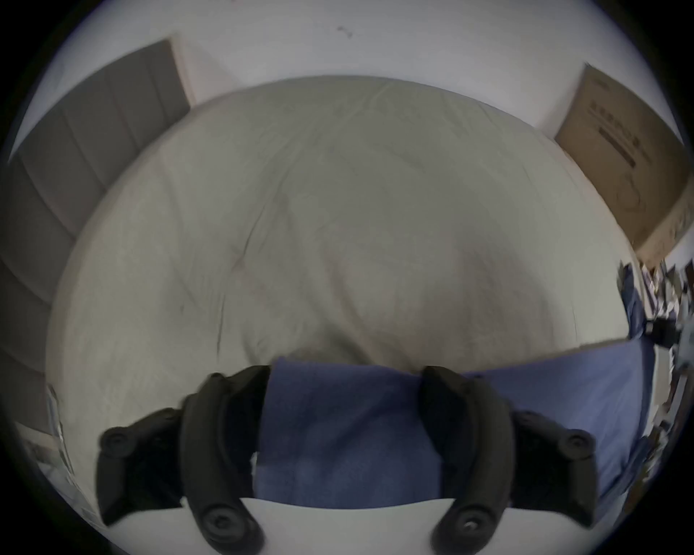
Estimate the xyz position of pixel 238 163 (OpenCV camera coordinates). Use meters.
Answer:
(-0.124, -0.131, 0.188)

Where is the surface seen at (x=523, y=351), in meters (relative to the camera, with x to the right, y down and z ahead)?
(0.113, 0.047, 0.095)

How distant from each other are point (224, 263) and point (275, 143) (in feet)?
0.550

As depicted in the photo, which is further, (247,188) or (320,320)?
(247,188)

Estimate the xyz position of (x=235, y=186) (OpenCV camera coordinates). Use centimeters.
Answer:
(-10.9, -9.0, 16.7)

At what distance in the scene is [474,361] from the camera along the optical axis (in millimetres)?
96

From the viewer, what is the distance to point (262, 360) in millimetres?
100

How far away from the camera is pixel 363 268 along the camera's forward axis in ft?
0.406

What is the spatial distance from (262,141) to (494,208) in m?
0.273

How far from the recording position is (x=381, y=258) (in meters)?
0.127

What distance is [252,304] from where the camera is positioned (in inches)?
4.51

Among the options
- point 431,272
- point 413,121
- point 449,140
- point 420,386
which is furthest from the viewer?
point 413,121

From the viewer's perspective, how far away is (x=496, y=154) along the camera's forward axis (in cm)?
20.2

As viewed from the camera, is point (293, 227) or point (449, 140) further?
point (449, 140)

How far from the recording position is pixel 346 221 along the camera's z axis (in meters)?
0.141

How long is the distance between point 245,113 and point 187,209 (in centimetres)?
29.2

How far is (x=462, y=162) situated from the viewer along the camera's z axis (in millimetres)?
182

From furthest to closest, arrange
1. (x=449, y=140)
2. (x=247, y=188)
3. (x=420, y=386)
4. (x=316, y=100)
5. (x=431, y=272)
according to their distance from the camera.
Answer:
(x=316, y=100)
(x=449, y=140)
(x=247, y=188)
(x=431, y=272)
(x=420, y=386)

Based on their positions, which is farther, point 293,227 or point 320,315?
point 293,227

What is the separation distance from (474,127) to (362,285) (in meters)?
0.359

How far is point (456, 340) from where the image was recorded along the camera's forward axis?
0.336 ft

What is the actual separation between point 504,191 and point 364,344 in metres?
0.211

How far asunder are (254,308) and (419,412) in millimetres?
112
